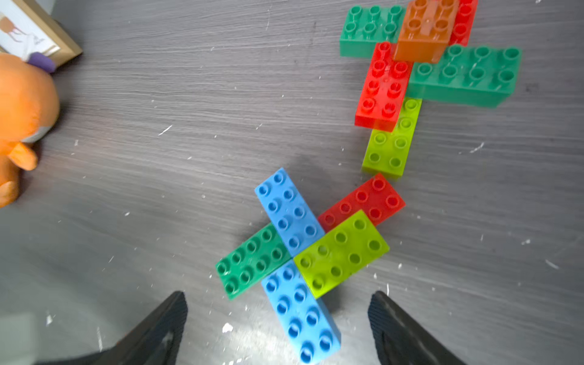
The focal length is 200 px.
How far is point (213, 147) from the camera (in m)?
0.252
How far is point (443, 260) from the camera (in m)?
0.161
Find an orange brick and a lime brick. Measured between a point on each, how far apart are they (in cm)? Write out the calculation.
Orange brick: pixel (430, 15), depth ≈ 14.5 cm
Lime brick: pixel (349, 247), depth ≈ 15.0 cm
Gap in the image plane ≈ 16.5 cm
Depth gap = 15.0 - 14.5 = 0.5 cm
Straight-line distance = sqrt(gap in the image plane^2 + depth gap^2) = sqrt(16.5^2 + 0.5^2) = 16.5 cm
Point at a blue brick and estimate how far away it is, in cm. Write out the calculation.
Location: (299, 228)
Edge pixels: (266, 179), (309, 245)
Apparent size = sqrt((309 - 266)^2 + (245 - 179)^2) = 79 px
Actual size ≈ 6.3 cm
Depth = focal length * actual size / apparent size = 200 * 6.3 / 79 = 15.9 cm
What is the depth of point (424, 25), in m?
0.146
